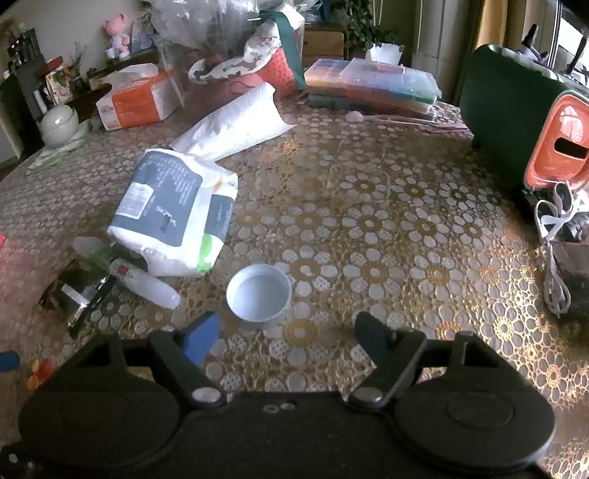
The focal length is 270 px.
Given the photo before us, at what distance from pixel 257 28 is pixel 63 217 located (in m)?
0.325

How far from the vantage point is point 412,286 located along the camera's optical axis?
17.7 cm

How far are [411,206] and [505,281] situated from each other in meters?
0.107

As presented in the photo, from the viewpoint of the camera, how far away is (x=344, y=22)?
1104 mm

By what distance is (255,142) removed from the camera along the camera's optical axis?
288 millimetres

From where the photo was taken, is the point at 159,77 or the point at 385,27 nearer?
the point at 159,77

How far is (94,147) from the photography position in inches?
14.06

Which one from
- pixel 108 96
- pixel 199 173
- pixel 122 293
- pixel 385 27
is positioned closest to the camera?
pixel 122 293

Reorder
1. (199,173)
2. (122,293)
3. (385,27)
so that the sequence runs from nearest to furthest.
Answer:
(122,293)
(199,173)
(385,27)

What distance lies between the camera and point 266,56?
274 millimetres

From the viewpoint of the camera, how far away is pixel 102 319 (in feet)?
0.564

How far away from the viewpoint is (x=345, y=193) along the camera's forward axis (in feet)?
0.776

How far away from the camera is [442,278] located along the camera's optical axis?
0.179 metres

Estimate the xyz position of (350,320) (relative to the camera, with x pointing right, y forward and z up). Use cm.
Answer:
(3.9, 16.6, -4.3)

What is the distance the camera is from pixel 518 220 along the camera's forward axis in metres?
0.208

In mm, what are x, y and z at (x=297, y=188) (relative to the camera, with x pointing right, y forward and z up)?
(8, 244, 58)

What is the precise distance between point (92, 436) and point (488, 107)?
1.256 feet

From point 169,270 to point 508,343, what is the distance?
9.55 inches

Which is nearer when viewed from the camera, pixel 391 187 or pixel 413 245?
pixel 413 245

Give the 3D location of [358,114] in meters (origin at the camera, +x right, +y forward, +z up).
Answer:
(0.090, 0.320, 0.180)

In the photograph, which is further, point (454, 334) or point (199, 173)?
point (199, 173)

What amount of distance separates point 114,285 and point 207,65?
0.299 metres

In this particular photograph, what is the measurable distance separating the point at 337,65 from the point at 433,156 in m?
0.221
